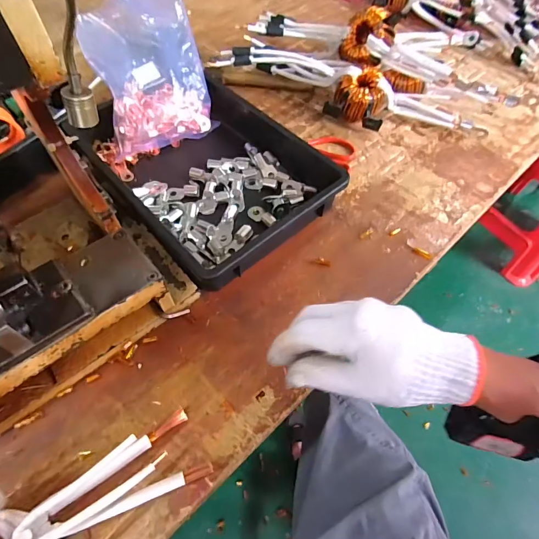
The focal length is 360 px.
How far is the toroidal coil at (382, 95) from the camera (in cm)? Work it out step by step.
Endpoints: (323, 106), (487, 133)
True span: about 28.3 cm
Span in pixels = sqrt((487 - 323)^2 + (133 - 106)^2) = 166 px
Distance = focal length * true span / span in pixels = 360 * 28.3 / 166 = 61.4 cm
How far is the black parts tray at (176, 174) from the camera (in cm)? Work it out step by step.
Endpoints: (109, 102), (262, 259)
True span: about 32.5 cm
Span in pixels = sqrt((262 - 109)^2 + (259 - 102)^2) = 219 px
Distance = focal length * true span / span in pixels = 360 * 32.5 / 219 = 53.4 cm
